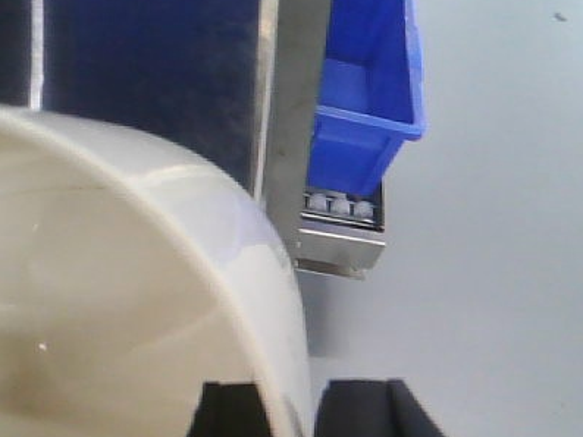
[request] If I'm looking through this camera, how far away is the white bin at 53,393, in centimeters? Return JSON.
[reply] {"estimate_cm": 17.1}
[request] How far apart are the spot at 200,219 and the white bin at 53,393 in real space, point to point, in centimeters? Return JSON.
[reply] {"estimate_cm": 8.9}
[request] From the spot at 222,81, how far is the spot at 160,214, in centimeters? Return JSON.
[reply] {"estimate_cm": 30.1}
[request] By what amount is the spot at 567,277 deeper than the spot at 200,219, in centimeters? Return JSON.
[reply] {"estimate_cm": 128.2}
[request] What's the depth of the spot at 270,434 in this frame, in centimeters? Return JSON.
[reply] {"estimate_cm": 9.4}
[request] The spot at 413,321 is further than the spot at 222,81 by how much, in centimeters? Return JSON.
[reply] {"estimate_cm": 85.7}
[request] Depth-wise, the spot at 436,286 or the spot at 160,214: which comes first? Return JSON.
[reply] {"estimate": "spot at 160,214"}
